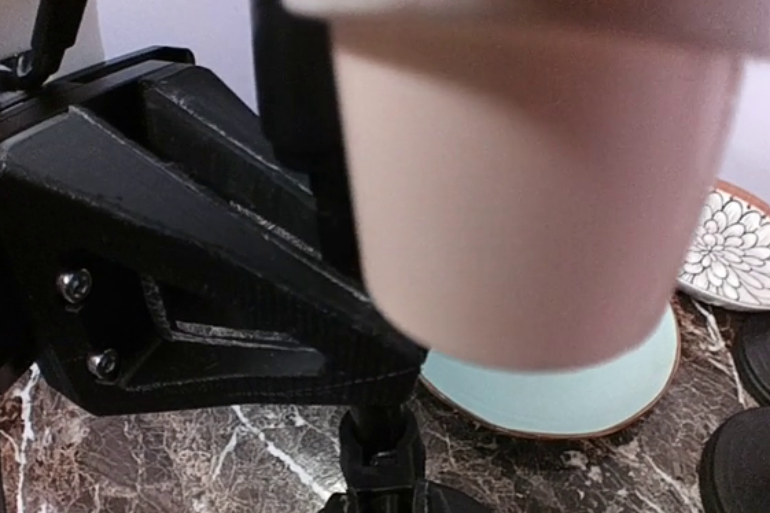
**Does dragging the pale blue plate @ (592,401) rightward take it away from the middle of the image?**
yes

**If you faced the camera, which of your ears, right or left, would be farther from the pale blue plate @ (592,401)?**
right

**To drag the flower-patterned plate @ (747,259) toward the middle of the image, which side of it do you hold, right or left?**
left

